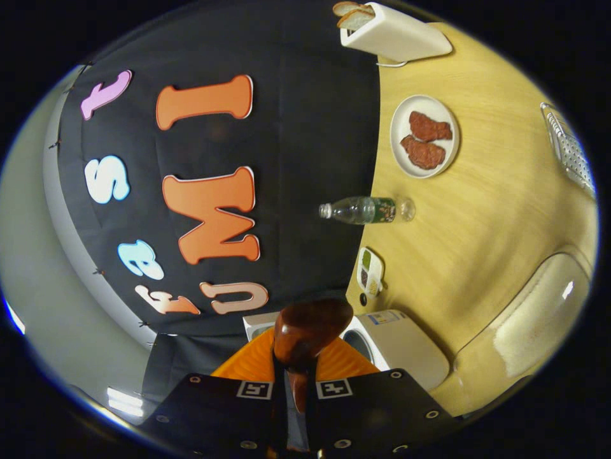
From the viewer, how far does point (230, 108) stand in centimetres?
44.5

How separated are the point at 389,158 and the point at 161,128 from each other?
678 millimetres

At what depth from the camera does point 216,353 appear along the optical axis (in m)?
0.843

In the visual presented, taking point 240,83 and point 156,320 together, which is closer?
point 240,83

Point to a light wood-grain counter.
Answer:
(481, 210)

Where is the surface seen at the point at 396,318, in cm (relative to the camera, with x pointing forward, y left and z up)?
(38.4, -20.8, -22.2)

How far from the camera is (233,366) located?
75 mm

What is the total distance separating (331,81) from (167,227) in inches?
29.60

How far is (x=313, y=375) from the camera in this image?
0.238ft

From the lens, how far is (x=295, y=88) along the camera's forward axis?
442 mm

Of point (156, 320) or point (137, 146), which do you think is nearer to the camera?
point (137, 146)

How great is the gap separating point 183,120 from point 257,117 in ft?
0.724

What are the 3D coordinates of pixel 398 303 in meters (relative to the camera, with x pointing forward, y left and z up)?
(0.526, -0.279, -0.246)

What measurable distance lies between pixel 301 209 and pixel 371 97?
478 millimetres

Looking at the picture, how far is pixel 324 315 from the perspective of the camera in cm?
7.9

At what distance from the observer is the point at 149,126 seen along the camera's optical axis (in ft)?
1.335

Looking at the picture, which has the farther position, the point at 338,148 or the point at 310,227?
the point at 310,227

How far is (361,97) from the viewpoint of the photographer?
18.66 inches
